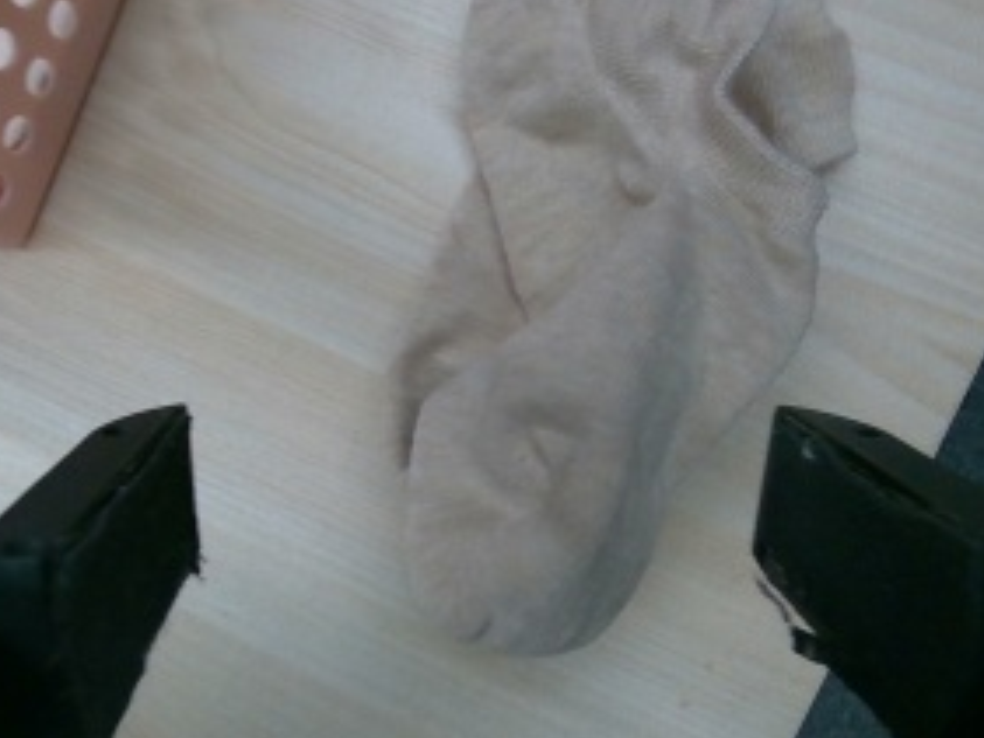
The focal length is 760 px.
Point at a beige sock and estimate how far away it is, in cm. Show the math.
Location: (621, 313)
Edges: (432, 270), (795, 346)
Size in the image = √((795 - 432)² + (346 - 270)²) = 371 px
True size ≈ 9.3 cm
Depth = focal length · true size / size in the image = 760 · 9.3 / 371 = 19.1 cm
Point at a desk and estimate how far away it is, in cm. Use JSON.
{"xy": [246, 299], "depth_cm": 20.4}
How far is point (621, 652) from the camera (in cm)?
19.6
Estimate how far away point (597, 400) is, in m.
0.195
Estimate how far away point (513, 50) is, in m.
0.195
